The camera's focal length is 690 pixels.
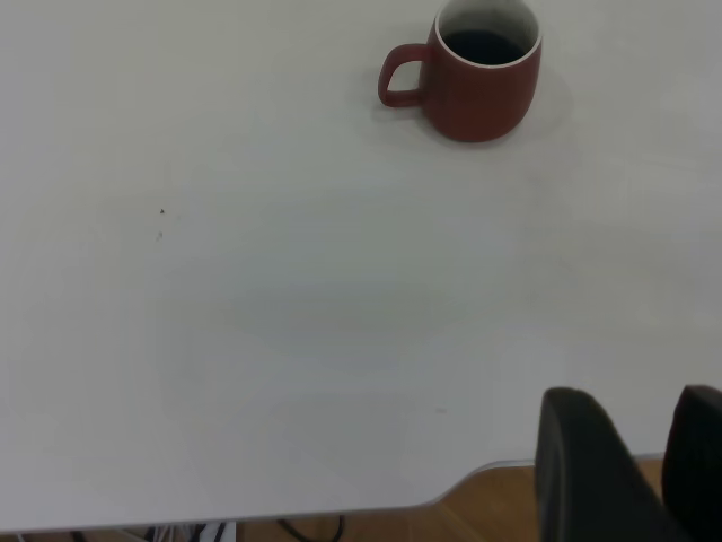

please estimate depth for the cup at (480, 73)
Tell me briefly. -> Approximately 50.0 cm.
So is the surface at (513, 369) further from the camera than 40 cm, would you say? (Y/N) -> Y
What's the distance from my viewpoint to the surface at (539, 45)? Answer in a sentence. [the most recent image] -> It's about 51.3 cm away.
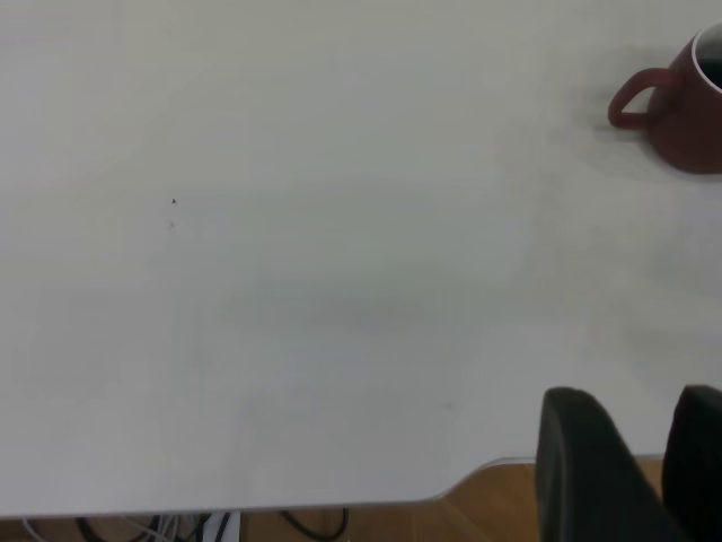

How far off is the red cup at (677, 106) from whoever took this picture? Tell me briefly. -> 51.9 cm or so.
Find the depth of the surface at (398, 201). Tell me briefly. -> 55.3 cm.
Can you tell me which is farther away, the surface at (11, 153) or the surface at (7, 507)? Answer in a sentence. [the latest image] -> The more distant is the surface at (11, 153).
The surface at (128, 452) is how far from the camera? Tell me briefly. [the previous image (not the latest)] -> Maybe 47.3 cm.
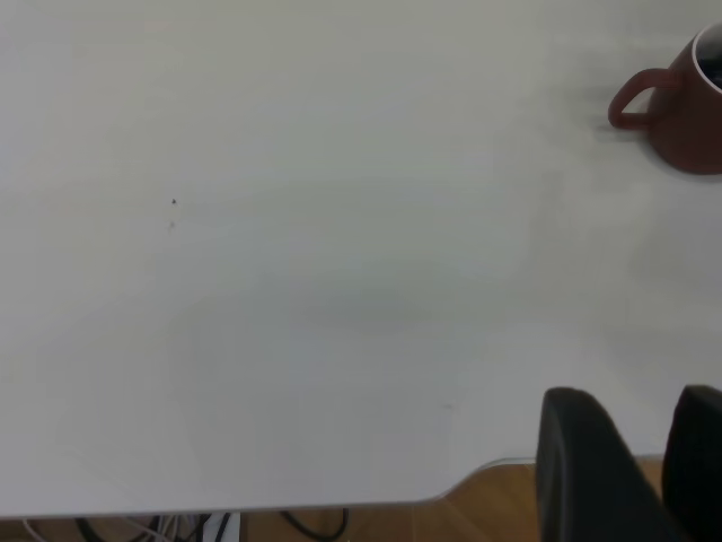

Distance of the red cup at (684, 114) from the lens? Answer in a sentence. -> I'd say 51.6 cm.
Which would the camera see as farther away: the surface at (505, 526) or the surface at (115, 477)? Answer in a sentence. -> My answer is the surface at (505, 526).
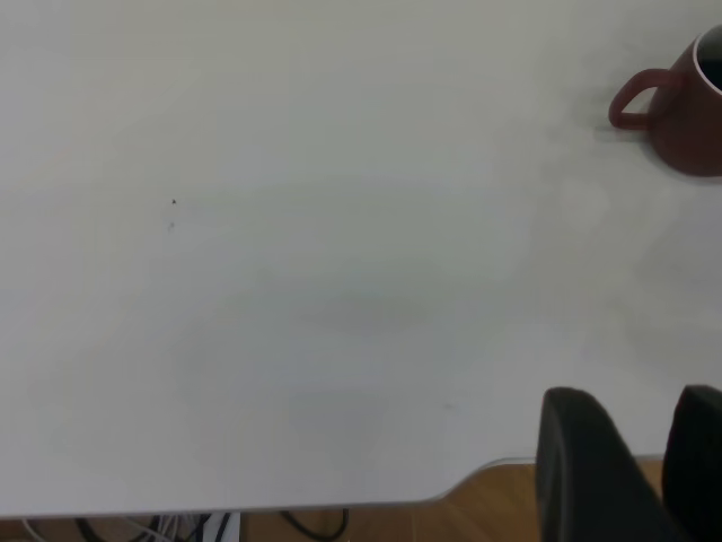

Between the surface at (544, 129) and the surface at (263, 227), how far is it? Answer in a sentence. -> That's roughly 24.8 cm.
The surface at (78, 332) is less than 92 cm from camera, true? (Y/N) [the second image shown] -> Y
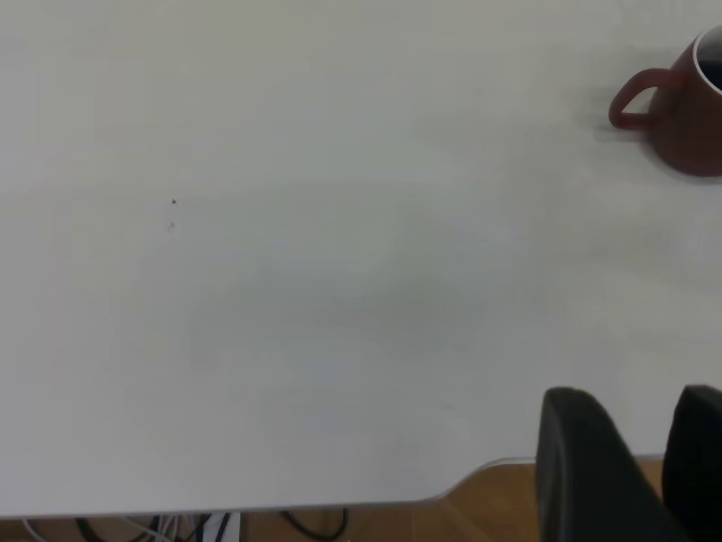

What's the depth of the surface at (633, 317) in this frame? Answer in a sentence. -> The depth is 50.8 cm.
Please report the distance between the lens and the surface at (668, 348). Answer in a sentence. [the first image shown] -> That's 50.0 cm.
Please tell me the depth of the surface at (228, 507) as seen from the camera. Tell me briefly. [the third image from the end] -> Roughly 45.5 cm.
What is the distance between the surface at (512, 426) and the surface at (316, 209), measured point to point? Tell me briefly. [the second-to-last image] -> Looks like 22.4 cm.
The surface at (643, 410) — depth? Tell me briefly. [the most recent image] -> 47.8 cm.
